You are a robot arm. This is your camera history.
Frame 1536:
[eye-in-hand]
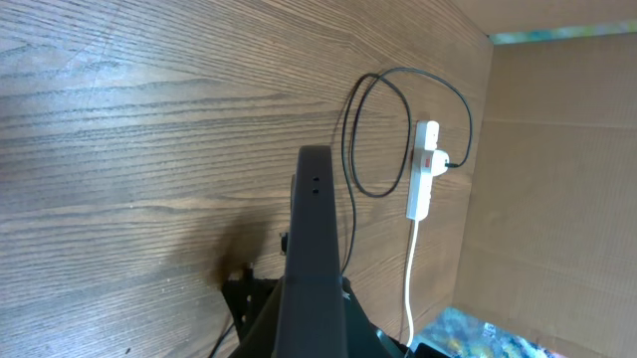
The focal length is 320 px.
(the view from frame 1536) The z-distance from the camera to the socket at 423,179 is 66.5cm.
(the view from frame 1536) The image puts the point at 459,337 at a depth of 105.6cm.
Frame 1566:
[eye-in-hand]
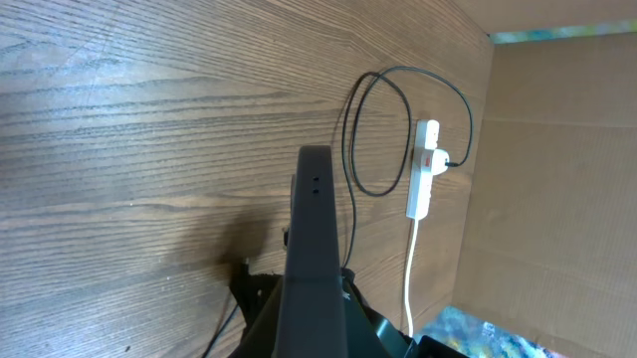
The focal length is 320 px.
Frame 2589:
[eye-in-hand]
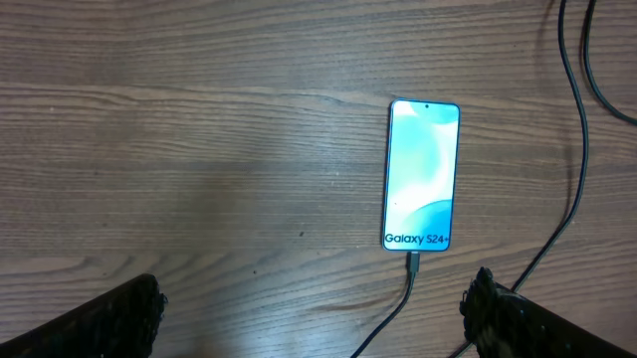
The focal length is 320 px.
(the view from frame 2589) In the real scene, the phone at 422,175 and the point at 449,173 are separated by 3.0cm, point to point.
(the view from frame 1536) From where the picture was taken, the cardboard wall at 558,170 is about 82.5cm away.
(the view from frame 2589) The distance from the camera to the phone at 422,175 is 33.9cm.
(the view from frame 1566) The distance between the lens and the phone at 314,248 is 8.7cm.
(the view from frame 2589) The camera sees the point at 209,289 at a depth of 32.6cm.
